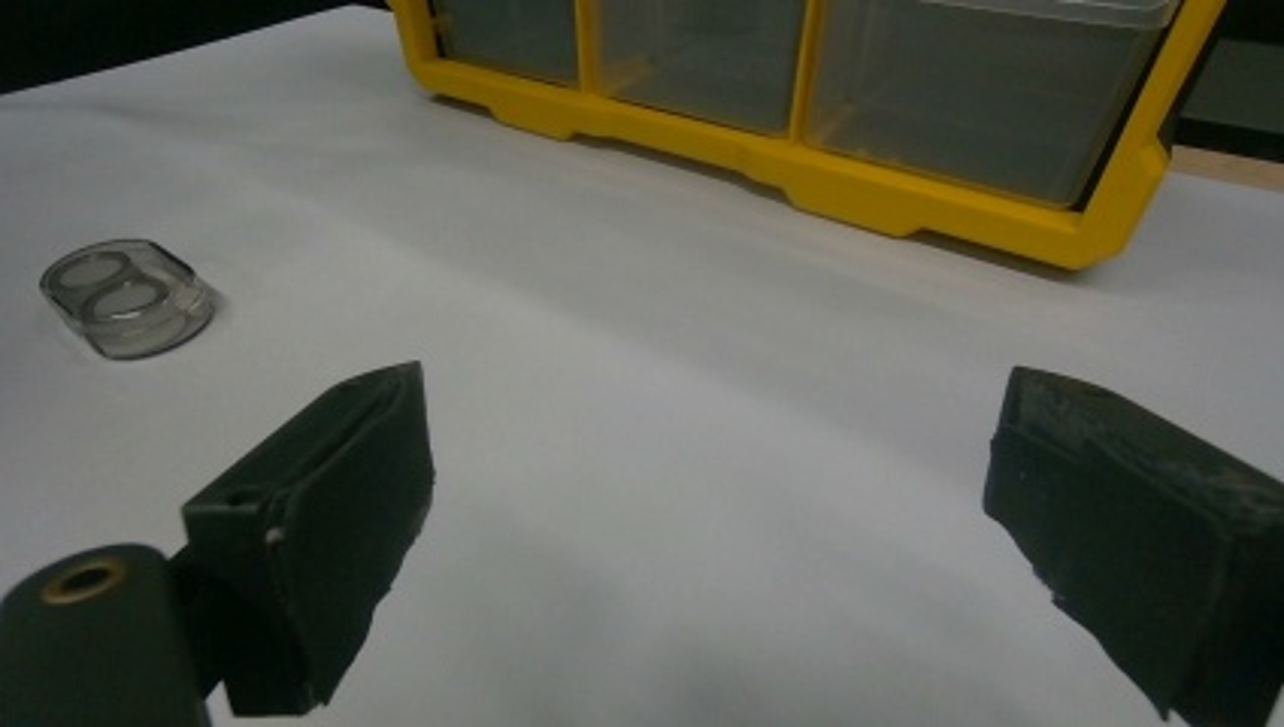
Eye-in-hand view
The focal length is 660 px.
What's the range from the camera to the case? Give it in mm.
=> 233
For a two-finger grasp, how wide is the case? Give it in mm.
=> 42
